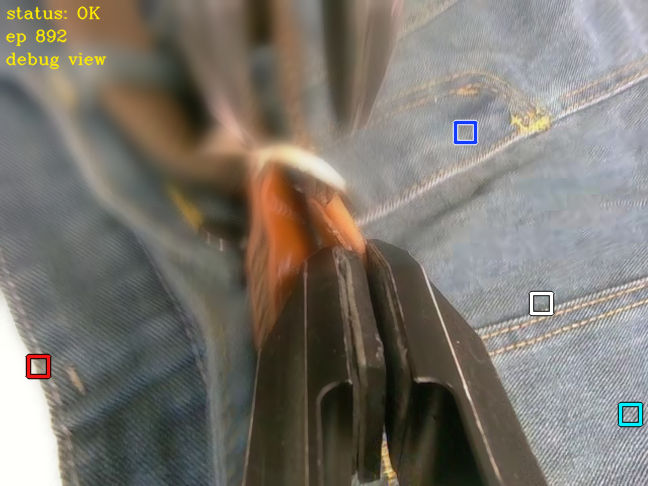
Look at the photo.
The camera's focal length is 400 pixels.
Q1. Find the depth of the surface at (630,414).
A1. Approximately 138 millimetres.

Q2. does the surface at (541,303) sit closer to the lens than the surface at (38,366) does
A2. No.

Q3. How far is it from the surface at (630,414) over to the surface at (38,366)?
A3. Approximately 192 millimetres.

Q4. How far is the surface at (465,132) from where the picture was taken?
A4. Approximately 171 millimetres.

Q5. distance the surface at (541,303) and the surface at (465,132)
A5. Approximately 77 millimetres.

